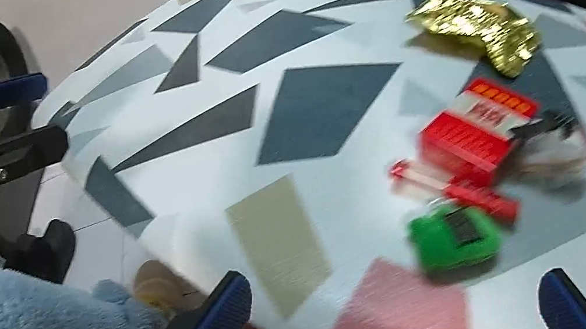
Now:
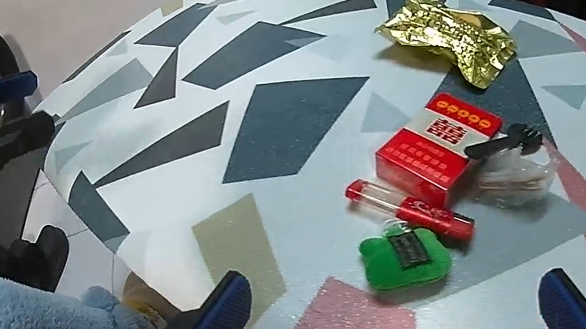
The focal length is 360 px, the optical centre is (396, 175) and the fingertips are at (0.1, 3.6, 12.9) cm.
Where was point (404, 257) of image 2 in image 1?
[456, 236]
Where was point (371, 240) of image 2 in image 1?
[420, 219]
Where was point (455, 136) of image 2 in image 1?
[496, 119]
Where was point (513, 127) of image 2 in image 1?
[546, 113]
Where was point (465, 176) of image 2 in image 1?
[508, 158]
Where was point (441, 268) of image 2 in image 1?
[491, 246]
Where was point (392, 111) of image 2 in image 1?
[427, 96]
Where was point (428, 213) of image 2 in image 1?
[475, 192]
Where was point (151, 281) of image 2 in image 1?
[180, 266]
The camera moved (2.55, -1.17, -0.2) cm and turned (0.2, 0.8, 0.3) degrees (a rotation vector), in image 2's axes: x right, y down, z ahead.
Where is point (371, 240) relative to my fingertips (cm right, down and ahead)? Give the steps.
In image 1: (420, 219)
Lens distortion: small
Corrected for the turn = (420, 219) rotated by (-0.2, -0.8, -0.3) degrees = (415, 220)
Disparity in x = 415 - 371 = 44 px
Pixels from centre = 415 - 396 = 19 px
Depth = (focal length * move right - pixels from centre * move ahead) / disparity = (360 * 2.55 - 19 * (-0.2)) / 44 = (918 - (-3.8)) / 44 = 921.8 / 44 = 20.9 cm
Right of the camera = (x - centre x) * depth / focal length = (371 - 396) * 20.9 / 360 = -1.5 cm
Down from the camera = (y - centre y) * depth / focal length = (240 - 175) * 20.9 / 360 = 3.8 cm
Offset = (right, down, depth) - fingertips = (-1.5, 3.8, 20.9) - (0.1, 3.6, 12.9) = (-1.6, 0.2, 8.0) cm
Would the fingertips close on that exact spot? no
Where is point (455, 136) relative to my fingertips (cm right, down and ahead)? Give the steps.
In image 1: (496, 119)
Lens distortion: too large to triangulate
Depth ~ 24.9 cm
Right of the camera = (x - centre x) * depth / focal length = (455 - 396) * 24.9 / 360 = 4.1 cm
Down from the camera = (y - centre y) * depth / focal length = (136 - 175) * 24.9 / 360 = -2.7 cm
Offset = (right, down, depth) - fingertips = (4.1, -2.7, 24.9) - (0.1, 3.6, 12.9) = (4.0, -6.3, 12.0) cm
Would the fingertips close on that exact spot? no
